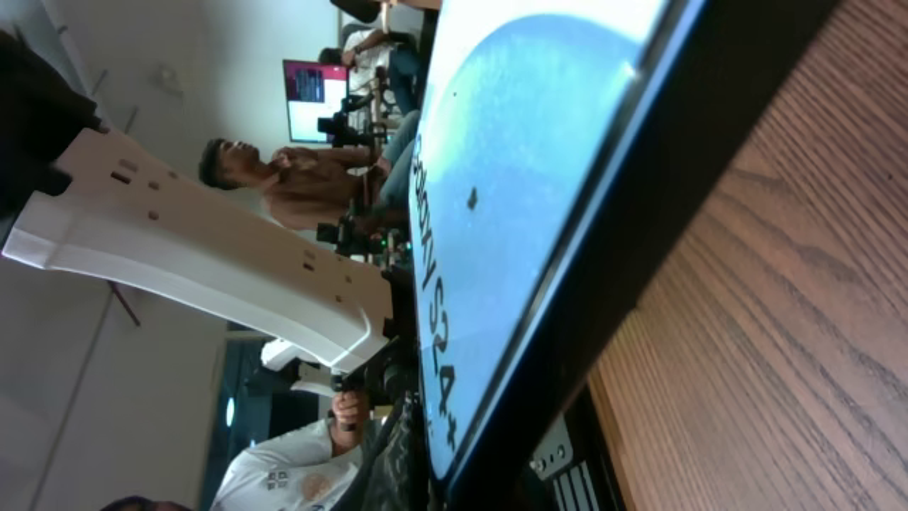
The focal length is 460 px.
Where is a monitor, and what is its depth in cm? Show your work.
Location: (314, 80)
Opposite edges: (287, 101), (341, 101)
Size in the image = 341 − 287 = 54 px
True size ≈ 29.5 cm
Distance = focal length × true size / size in the image = 460 × 29.5 / 54 = 251.3 cm
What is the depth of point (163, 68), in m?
3.289
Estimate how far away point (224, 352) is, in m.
3.632
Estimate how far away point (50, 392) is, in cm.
300.0
